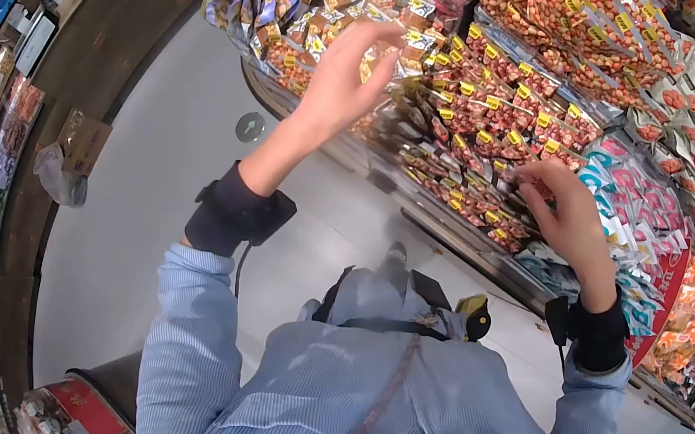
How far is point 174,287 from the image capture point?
0.269m

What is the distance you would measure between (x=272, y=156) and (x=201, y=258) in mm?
133

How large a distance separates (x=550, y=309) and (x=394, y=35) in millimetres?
347

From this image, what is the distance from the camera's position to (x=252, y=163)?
11.39 inches

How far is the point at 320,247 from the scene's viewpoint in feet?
5.312

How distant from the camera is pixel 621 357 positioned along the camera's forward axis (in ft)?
0.736

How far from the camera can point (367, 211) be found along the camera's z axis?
4.663 ft

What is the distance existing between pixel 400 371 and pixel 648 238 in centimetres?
45.6

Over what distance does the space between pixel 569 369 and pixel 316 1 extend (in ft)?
2.448

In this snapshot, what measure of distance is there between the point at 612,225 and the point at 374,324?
0.395m

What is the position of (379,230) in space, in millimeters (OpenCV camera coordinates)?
(143, 64, 1411)

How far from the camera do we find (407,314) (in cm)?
44.6

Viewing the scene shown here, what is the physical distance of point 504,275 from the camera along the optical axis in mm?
610

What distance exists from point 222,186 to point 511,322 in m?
1.340

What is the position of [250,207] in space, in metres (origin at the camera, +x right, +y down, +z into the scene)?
(-0.100, -0.009, 0.310)

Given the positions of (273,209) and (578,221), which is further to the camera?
(273,209)

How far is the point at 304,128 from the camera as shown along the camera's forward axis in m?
0.264

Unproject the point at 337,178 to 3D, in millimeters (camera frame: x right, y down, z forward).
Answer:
(-47, -178, 1448)

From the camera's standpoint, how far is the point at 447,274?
1271mm
